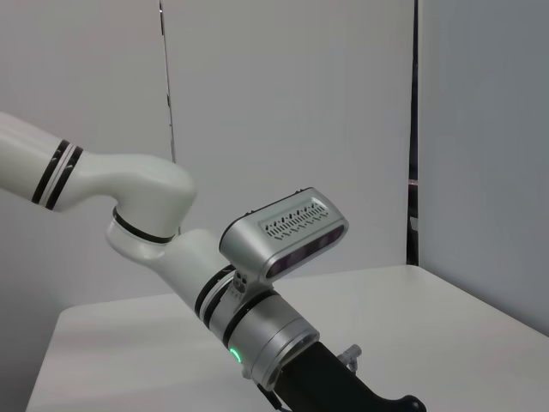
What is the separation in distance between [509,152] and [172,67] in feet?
1.580

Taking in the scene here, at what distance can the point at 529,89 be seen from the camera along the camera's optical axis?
0.639 metres

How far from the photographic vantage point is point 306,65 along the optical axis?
82.3 cm

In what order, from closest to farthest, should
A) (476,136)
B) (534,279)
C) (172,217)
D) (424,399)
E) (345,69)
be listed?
1. (172,217)
2. (424,399)
3. (534,279)
4. (476,136)
5. (345,69)

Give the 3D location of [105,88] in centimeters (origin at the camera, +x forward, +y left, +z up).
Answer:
(74.2, 24.7, 16.8)

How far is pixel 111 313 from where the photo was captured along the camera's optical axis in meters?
0.763

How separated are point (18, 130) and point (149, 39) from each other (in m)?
0.361

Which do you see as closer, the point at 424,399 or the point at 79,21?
the point at 424,399

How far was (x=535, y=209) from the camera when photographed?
2.142 ft

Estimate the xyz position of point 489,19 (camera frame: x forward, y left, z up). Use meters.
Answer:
(0.699, -0.278, 0.250)

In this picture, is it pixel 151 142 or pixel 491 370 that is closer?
pixel 491 370

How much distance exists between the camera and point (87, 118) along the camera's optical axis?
74.3 cm

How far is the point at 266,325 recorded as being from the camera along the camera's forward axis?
40.3 cm

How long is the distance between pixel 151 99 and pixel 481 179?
19.37 inches

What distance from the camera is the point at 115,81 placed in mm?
742

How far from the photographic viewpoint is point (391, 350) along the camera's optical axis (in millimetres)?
624

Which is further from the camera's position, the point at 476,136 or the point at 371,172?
the point at 371,172

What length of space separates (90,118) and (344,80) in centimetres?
39.6

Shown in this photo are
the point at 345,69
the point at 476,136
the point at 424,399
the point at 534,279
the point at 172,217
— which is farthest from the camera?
the point at 345,69

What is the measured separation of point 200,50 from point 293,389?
0.544 metres

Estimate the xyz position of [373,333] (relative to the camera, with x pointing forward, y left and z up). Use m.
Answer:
(0.672, -0.120, -0.163)

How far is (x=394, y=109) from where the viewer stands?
2.908 feet

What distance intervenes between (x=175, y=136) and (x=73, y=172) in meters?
0.361
